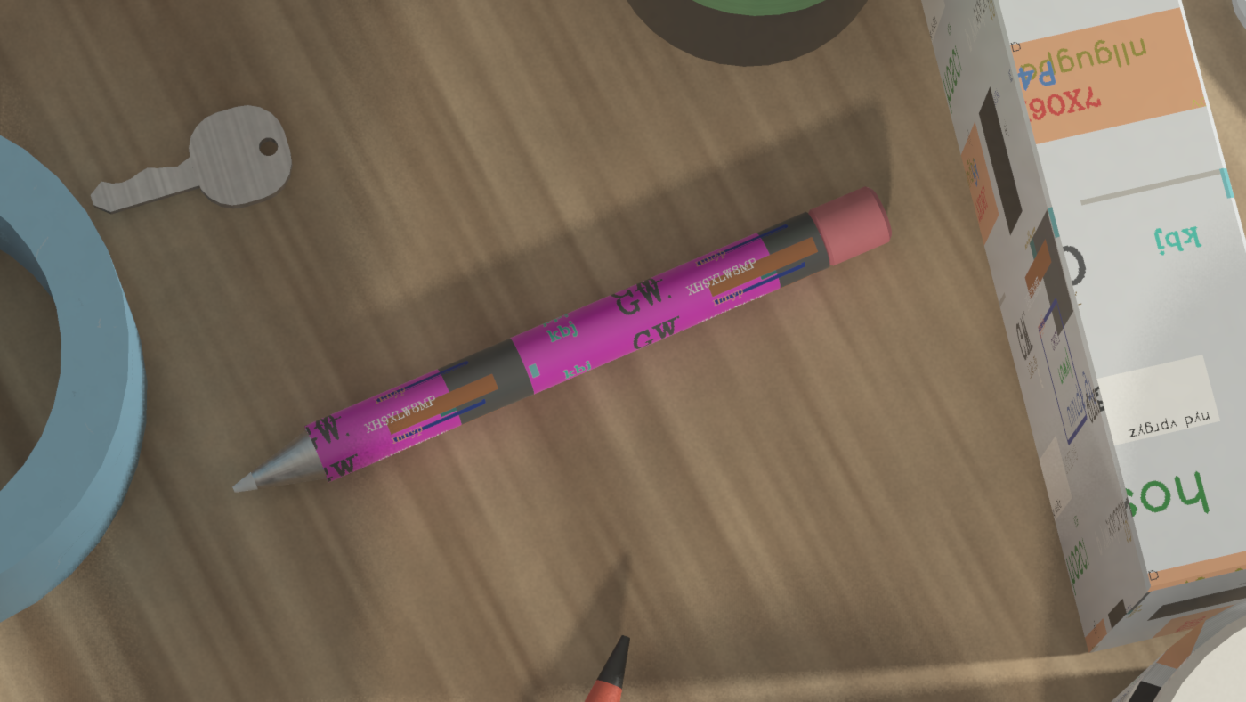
**What depth would a depth sensor at the camera report for the key at x=214, y=166 in centimeters? Return JSON.**
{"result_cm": 94.8}

**How far is the point at x=19, y=241 from me, looking through this camera in centimeters? Return JSON.**
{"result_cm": 91.2}

**Can you estimate how far the marker at x=578, y=341 is from the point at x=638, y=346 in centimeters? Return JSON.**
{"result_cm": 1.4}

**What depth would a depth sensor at the camera report for the marker at x=578, y=341 in centimeters? Return JSON.**
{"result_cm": 93.4}

